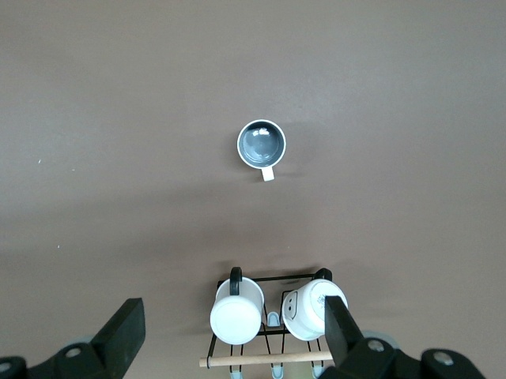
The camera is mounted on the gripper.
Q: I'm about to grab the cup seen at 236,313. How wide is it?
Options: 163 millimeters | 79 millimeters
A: 79 millimeters
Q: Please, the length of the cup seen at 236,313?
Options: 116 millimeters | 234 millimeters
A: 116 millimeters
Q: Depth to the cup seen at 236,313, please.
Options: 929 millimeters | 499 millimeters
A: 499 millimeters
